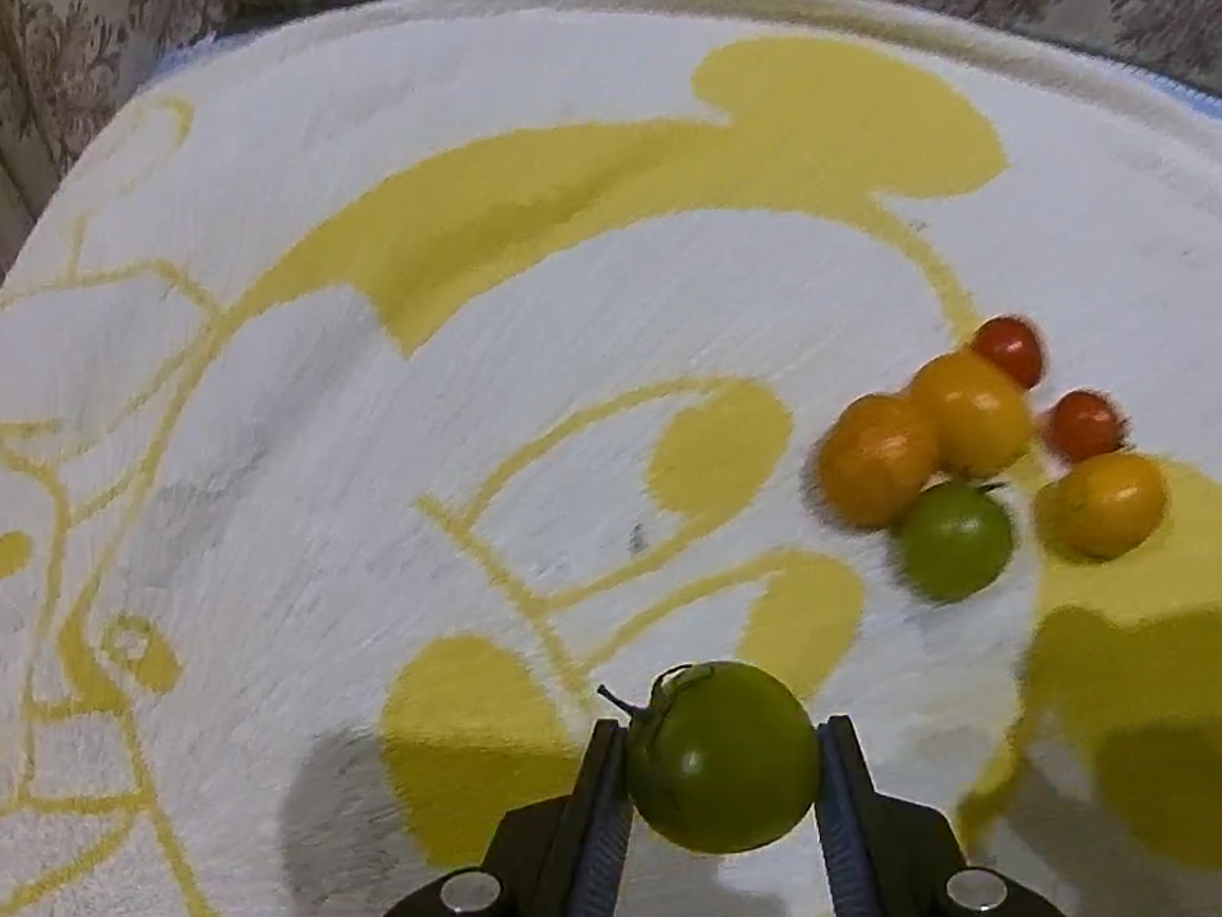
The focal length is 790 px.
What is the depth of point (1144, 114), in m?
0.358
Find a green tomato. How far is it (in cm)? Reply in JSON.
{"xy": [954, 531], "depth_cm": 21.9}
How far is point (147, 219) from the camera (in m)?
0.261
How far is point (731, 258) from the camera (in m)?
0.281
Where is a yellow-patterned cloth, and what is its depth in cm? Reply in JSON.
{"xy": [400, 392], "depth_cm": 24.1}
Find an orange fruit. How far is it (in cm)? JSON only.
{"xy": [974, 410], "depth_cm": 23.7}
